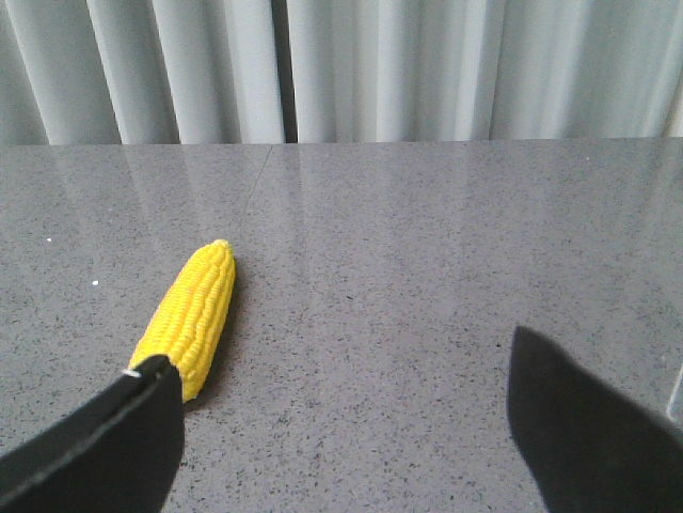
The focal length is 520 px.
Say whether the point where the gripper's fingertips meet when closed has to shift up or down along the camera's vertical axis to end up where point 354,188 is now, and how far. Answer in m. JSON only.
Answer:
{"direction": "up", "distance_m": 0.098}

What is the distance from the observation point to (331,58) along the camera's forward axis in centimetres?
71.1

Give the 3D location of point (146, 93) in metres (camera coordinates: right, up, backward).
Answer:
(-0.270, 0.212, -0.747)

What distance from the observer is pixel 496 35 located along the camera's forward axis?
67.3 cm

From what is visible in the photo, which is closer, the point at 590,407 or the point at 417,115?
the point at 590,407

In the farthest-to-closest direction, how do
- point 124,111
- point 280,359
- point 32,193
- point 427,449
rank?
point 124,111 > point 32,193 > point 280,359 > point 427,449

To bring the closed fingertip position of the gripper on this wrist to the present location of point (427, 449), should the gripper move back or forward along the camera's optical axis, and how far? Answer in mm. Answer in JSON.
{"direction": "forward", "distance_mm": 203}

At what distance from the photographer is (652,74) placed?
0.695 metres

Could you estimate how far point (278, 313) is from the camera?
0.432 m

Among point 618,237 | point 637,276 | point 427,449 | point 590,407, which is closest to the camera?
point 590,407

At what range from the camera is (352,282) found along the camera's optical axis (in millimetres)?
466

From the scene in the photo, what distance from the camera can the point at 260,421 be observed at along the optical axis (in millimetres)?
341

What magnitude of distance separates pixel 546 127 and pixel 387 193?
28.5 centimetres

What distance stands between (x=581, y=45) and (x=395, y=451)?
1.910 ft

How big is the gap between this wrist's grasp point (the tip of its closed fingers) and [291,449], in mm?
228

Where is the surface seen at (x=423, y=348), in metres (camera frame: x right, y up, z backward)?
(0.063, -0.078, -0.392)

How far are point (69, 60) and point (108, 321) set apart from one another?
0.464 meters

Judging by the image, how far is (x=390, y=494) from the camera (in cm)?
29.6

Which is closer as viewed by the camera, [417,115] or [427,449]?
[427,449]

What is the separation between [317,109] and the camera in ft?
2.433

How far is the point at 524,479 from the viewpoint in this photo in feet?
0.989

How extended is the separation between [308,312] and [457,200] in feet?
0.814

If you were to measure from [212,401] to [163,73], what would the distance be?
54.4 cm

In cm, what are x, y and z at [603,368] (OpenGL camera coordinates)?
(18.6, -8.7, -37.1)

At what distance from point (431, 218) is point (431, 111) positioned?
24.4 cm

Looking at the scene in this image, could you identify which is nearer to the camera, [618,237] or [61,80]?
[618,237]

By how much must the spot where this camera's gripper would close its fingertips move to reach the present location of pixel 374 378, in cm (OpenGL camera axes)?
(2.2, -6.2, -25.2)
